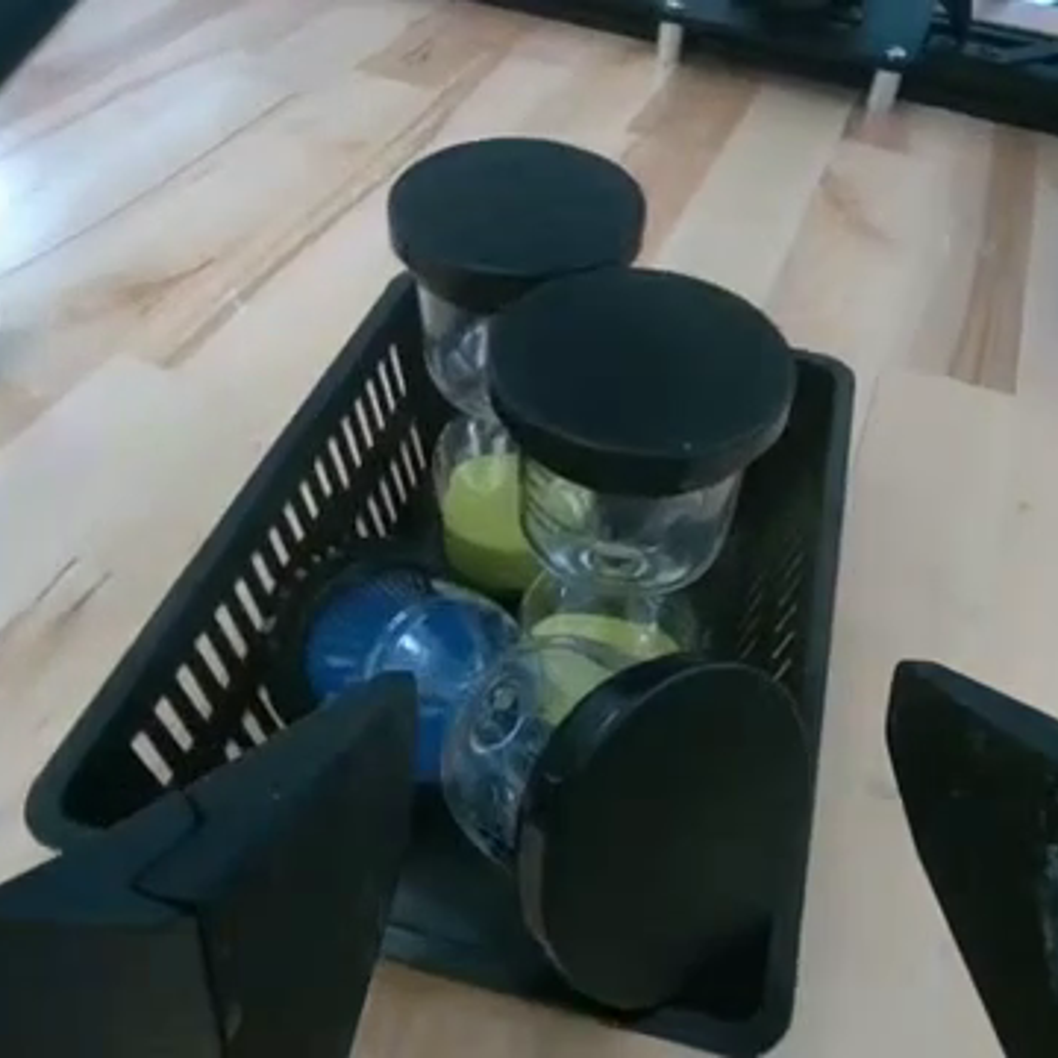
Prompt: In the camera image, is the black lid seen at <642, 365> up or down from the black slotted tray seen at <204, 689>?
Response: Up

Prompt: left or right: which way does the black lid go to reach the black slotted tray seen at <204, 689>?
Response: Left

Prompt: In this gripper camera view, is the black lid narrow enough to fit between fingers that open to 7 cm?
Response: Yes

